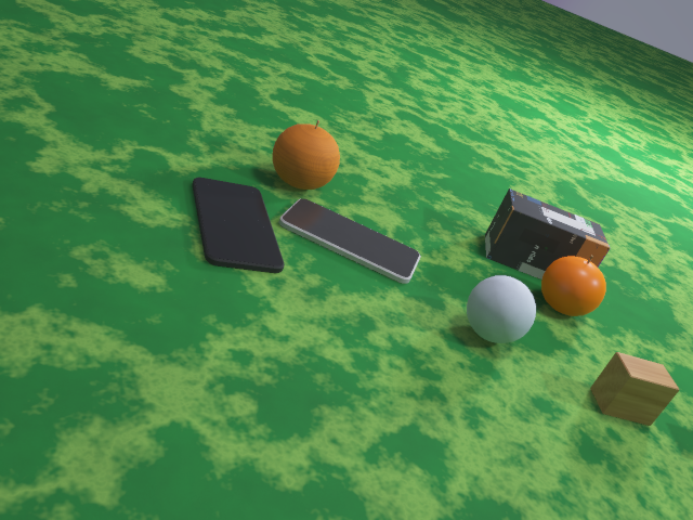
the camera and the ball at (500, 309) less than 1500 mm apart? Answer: Yes
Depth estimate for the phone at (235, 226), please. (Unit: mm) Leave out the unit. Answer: 648
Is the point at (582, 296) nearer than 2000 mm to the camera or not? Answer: Yes
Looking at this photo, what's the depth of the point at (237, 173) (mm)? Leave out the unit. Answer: 765
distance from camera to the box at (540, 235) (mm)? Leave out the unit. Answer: 781
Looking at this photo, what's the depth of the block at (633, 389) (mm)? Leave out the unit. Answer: 595
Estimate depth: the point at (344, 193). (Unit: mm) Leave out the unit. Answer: 821
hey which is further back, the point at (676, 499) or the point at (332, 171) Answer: point at (332, 171)
